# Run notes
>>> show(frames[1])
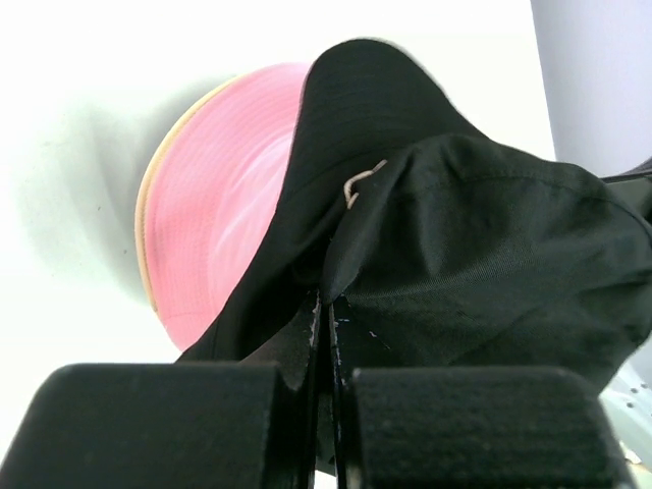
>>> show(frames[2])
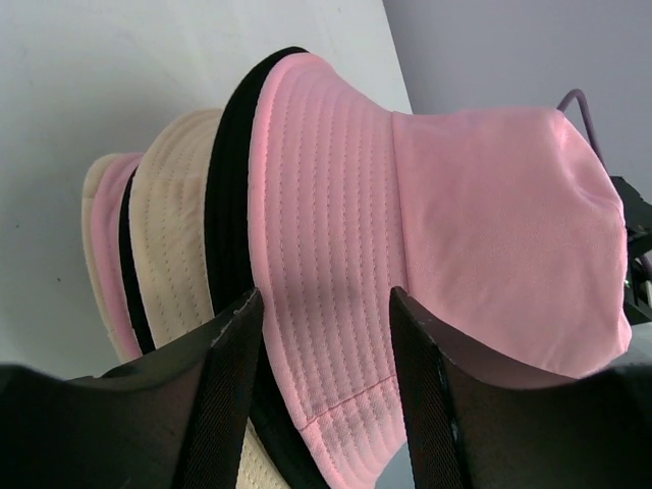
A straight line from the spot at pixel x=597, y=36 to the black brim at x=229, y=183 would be 72.3 cm long.
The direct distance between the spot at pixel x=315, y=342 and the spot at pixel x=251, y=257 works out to 4.3 cm.
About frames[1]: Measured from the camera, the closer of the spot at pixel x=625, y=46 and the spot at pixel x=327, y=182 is the spot at pixel x=327, y=182.
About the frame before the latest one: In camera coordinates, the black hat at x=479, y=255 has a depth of 16.0 cm.
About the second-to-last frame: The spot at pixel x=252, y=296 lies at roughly 14.0 cm from the camera.
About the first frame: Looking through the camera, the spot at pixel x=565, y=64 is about 65.8 cm away.
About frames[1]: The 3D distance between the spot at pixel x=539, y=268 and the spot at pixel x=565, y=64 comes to 65.5 cm.
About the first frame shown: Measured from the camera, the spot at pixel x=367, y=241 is 14.6 cm away.
